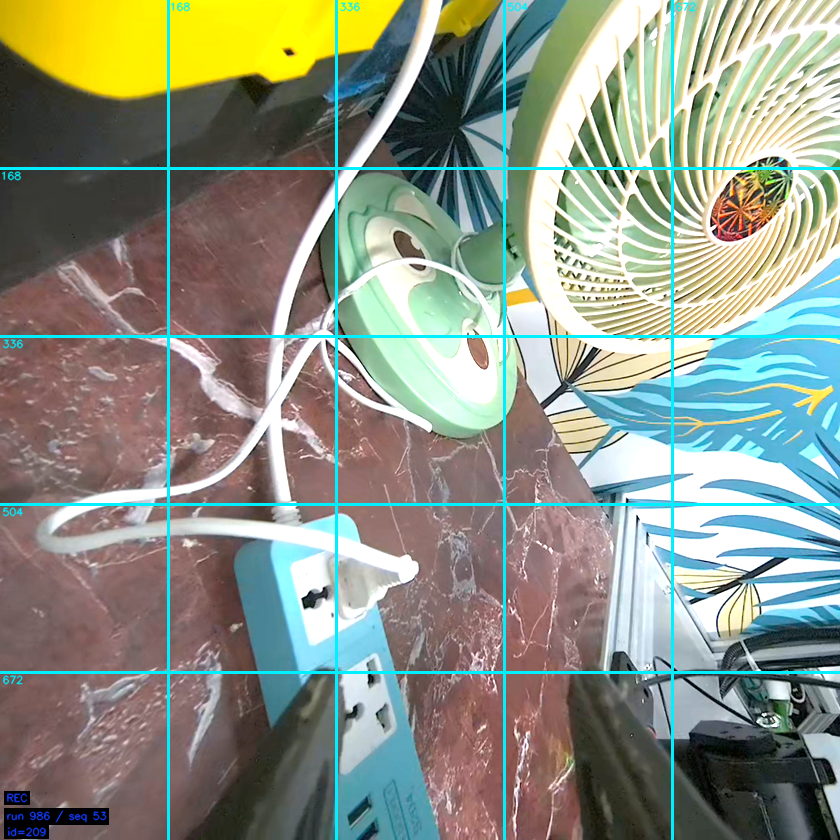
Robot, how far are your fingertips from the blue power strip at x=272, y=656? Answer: Around 0.139 m
